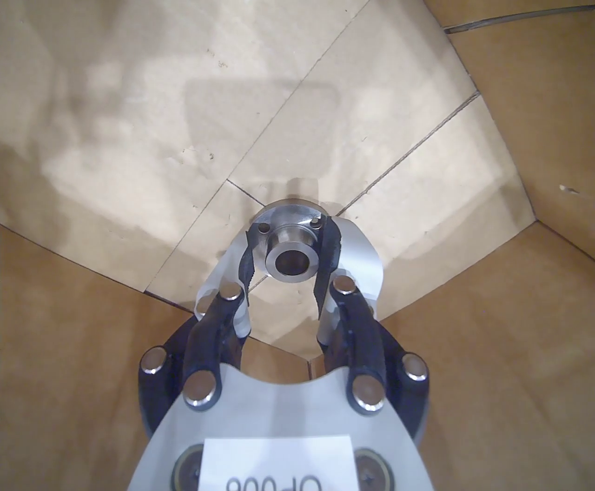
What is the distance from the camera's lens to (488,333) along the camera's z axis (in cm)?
13.0

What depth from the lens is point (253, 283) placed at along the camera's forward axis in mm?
162

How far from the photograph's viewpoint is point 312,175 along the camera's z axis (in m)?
0.116

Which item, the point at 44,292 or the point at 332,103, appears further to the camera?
the point at 44,292

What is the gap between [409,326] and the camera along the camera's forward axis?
0.174 meters

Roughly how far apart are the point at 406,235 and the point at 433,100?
0.077 m

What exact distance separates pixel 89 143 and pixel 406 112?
149 millimetres

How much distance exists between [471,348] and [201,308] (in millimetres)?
165

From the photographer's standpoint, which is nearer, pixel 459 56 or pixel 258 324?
pixel 459 56

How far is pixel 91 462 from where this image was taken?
9.0 cm

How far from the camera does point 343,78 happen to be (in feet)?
0.299

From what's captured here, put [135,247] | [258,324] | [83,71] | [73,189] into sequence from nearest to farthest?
[83,71], [73,189], [135,247], [258,324]

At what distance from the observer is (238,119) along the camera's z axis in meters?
0.099

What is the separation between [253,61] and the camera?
8.6 centimetres

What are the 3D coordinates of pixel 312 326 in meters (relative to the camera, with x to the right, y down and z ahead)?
(0.021, 0.078, 0.196)

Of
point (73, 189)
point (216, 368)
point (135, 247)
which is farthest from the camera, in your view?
point (135, 247)

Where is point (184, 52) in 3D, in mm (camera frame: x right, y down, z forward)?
(-40, -72, 83)

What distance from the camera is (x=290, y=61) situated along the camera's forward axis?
87 mm

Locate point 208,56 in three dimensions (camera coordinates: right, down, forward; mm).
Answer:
(-31, -71, 84)

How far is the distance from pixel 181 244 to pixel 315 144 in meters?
0.098

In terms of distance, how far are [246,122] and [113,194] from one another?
0.264 ft

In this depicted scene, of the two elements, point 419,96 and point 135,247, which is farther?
point 135,247

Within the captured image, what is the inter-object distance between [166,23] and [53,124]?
0.229 feet
